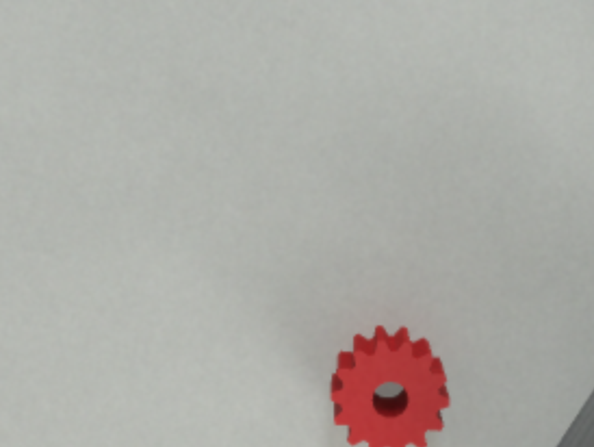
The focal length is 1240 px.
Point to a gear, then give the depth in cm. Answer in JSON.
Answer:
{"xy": [399, 409], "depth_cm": 22.0}

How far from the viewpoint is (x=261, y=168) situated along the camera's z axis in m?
0.226

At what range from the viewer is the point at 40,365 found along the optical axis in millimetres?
232

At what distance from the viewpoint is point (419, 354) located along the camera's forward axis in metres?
0.218

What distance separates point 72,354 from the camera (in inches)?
9.11

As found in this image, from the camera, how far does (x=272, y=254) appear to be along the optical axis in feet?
0.747

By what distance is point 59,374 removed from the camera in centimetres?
23.2
